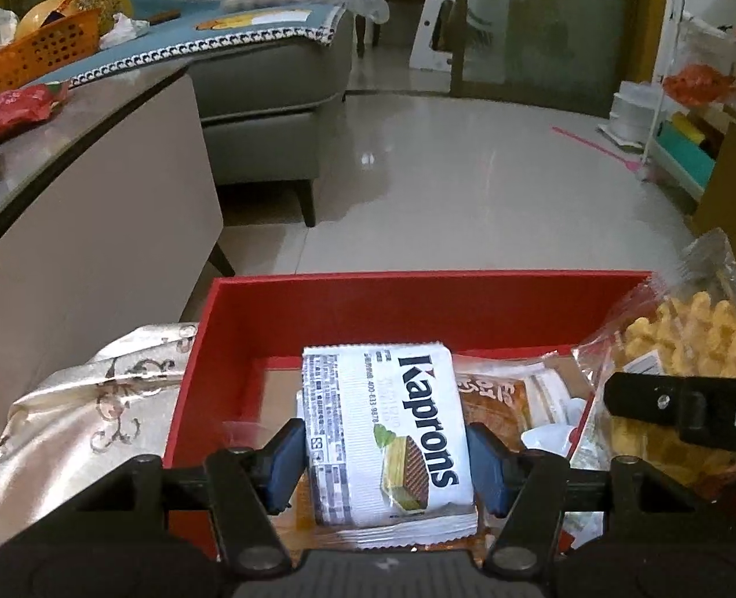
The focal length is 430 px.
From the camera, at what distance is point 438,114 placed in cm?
138.8

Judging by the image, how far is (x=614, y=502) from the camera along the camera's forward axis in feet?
0.221

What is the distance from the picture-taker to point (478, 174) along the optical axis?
1053 millimetres

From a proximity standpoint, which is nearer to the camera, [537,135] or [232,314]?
[232,314]

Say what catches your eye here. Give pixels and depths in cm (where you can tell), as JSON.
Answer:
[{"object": "red packet", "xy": [18, 107]}, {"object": "orange basket", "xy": [44, 52]}, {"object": "open red box", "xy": [430, 282], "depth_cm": 24.2}, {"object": "grey table", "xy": [65, 252], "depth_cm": 30.9}, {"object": "grey sofa", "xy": [273, 95], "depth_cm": 64.7}, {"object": "puffed-snack bag", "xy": [691, 345]}]

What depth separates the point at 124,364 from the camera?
25.5cm

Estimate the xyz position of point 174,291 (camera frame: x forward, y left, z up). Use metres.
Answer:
(0.534, 0.256, 0.013)

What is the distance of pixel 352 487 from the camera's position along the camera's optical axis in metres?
0.131

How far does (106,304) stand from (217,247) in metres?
0.342

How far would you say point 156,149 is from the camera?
45.5cm

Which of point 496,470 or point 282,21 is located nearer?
point 496,470

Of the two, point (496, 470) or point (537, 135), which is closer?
point (496, 470)

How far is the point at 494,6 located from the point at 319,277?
1667 mm

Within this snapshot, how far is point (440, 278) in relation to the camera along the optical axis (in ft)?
0.788

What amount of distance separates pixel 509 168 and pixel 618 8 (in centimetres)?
101.4

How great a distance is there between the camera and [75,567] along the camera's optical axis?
45 mm

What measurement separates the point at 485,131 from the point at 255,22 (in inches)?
34.97

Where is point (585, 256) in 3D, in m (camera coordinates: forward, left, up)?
(0.804, -0.442, 0.092)
